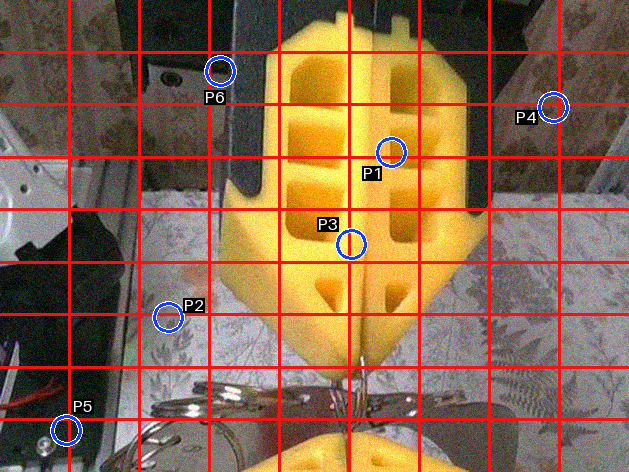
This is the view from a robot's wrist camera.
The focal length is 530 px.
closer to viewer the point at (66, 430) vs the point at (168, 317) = the point at (66, 430)
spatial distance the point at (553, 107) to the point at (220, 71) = 74.4cm
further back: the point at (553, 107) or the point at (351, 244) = the point at (553, 107)
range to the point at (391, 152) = 10.3cm
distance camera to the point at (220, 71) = 14.1cm
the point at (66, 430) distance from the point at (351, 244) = 40.8cm
